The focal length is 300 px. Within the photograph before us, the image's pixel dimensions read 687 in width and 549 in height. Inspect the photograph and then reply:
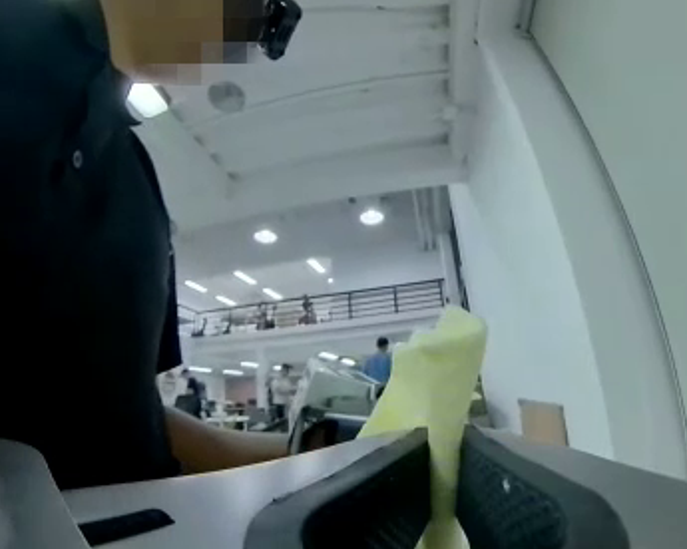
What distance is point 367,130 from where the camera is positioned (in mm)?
2089

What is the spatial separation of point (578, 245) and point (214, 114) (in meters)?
2.183

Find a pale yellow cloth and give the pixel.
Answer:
(431,412)

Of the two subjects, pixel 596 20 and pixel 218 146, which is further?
pixel 218 146

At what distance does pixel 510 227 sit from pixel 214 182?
215.1cm

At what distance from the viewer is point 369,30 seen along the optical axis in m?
1.399

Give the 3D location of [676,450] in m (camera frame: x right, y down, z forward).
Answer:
(0.744, 0.437, 0.359)

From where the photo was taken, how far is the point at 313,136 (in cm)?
215.3

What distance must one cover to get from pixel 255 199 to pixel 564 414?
2454mm

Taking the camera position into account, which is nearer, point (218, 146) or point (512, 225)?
point (512, 225)

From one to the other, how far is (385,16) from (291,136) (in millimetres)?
1048

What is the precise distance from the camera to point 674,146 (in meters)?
0.359

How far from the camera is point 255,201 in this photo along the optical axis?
2.455 meters

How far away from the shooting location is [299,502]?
6.0 cm

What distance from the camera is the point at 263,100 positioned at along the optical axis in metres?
1.836

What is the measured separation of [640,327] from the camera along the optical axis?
495 millimetres

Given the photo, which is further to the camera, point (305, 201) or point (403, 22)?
point (305, 201)

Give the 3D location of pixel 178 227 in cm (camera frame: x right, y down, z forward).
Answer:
(-148.5, -40.8, 270.3)
